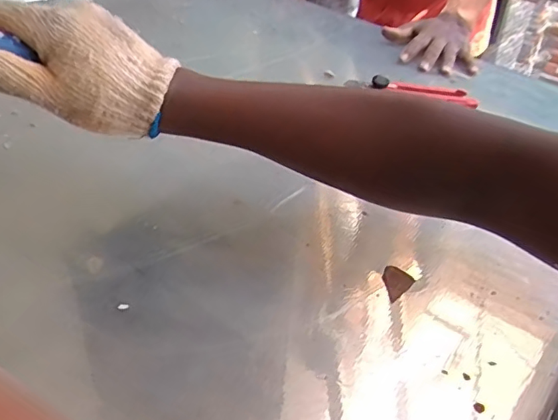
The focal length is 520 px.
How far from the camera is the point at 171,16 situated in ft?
2.651

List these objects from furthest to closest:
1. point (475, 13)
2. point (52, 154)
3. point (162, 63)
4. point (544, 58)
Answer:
point (544, 58), point (475, 13), point (52, 154), point (162, 63)

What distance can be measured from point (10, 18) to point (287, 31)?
1.897 feet

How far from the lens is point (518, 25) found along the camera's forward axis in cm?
233.4

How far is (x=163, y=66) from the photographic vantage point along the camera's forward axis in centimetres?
38.8

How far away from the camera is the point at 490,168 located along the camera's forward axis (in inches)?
14.13

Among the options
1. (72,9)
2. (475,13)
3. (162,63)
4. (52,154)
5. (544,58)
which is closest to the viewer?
(72,9)

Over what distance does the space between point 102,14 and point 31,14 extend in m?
0.046

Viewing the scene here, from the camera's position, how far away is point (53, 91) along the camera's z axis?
1.144ft

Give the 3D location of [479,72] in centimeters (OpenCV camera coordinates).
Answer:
(28.7, -19.6, 73.8)

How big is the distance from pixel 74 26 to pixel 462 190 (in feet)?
0.944

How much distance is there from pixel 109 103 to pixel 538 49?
102.41 inches

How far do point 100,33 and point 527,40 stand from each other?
8.419 ft

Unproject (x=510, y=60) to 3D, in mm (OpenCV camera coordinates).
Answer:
(1170, -752, 2609)

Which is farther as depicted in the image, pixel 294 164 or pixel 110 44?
pixel 294 164

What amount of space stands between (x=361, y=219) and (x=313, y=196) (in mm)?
48

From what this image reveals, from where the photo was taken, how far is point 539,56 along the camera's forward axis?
2.491 metres

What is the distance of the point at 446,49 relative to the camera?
30.90 inches

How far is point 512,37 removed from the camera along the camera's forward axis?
2430mm

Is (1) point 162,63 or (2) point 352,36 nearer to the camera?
(1) point 162,63

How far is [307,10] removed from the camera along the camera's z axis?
35.44 inches

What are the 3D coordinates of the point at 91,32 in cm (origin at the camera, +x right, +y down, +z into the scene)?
(-12.6, -11.9, 35.4)

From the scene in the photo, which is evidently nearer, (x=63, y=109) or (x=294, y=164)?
(x=63, y=109)
